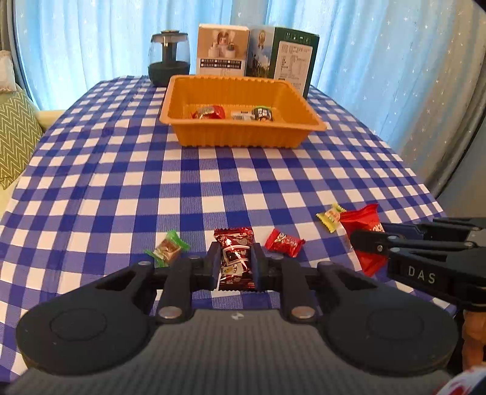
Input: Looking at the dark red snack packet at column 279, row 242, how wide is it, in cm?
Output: 2.1 cm
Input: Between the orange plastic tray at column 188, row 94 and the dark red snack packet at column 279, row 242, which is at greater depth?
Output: the orange plastic tray
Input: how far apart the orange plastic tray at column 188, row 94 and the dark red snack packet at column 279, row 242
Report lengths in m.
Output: 0.385 m
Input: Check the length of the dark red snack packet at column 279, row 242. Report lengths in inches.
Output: 1.5 in
